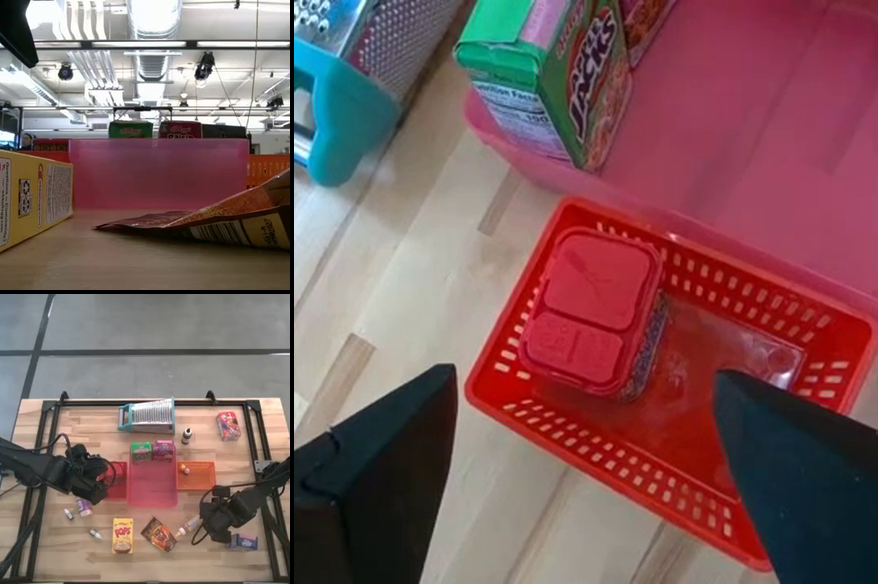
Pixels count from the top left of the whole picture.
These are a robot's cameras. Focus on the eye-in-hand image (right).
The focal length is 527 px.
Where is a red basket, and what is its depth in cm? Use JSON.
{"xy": [778, 351], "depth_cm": 26.9}
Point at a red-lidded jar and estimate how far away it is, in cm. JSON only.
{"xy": [586, 312], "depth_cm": 21.5}
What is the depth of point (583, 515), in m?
0.279
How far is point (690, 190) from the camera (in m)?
0.303
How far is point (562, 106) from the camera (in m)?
0.236
